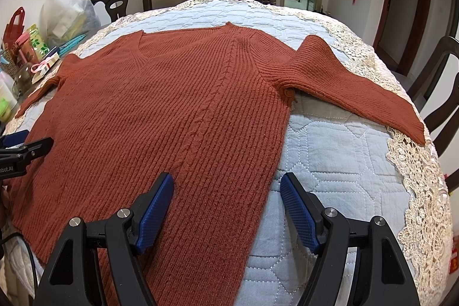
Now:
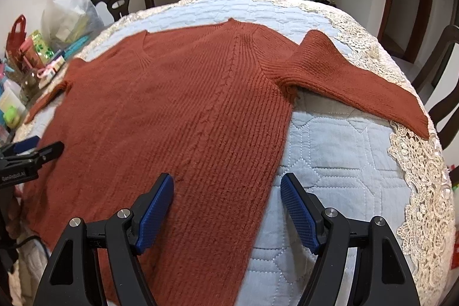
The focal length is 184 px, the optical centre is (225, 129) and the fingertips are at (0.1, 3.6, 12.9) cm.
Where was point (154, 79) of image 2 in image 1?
[148, 77]
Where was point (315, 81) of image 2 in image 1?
[313, 85]
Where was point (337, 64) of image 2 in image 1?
[335, 70]
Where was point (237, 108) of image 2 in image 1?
[234, 109]
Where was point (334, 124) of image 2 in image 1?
[332, 128]
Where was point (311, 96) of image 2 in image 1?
[309, 100]
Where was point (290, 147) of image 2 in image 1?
[288, 151]
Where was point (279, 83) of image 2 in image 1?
[277, 85]
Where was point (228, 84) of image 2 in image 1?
[224, 85]
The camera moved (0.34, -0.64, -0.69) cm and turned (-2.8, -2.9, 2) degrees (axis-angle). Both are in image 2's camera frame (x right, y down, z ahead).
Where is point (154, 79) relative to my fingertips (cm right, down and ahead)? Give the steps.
Match in image 1: (148, 77)
Lens distortion: small
With the camera's turn undone = (148, 77) rotated by (2.8, 2.9, -2) degrees = (156, 71)
Parallax in y = 71 − 79 = -8 px, too small to triangulate
Estimated depth ≈ 20.3 cm
Right of the camera ≈ -8.5 cm
Down from the camera ≈ -6.0 cm
Offset = (right, down, depth) − fingertips = (-8.5, -6.0, 20.3) − (0.1, 3.6, 12.9) = (-8.6, -9.6, 7.4) cm
Between the fingers? no
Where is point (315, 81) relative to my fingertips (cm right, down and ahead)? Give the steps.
Match in image 1: (313, 85)
Lens distortion: large, but it mostly cancels out here
With the camera's turn undone = (313, 85) rotated by (2.8, 2.9, -2) degrees = (324, 71)
Parallax in y = 71 − 81 = -10 px
Pixels from centre = 71 − 129 = -58 px
Depth = (focal length × move down − pixels from centre × move ahead) ÷ parallax = (184 × (-0.64) − (-58) × (-0.69)) ÷ (-10) = (-117.76 − 40.02) ÷ (-10) = -157.78 ÷ (-10) = 15.8 cm
Right of the camera ≈ 8.7 cm
Down from the camera ≈ -4.6 cm
Offset = (right, down, depth) − fingertips = (8.7, -4.6, 15.8) − (0.1, 3.6, 12.9) = (8.6, -8.2, 2.9) cm
Between the fingers? no
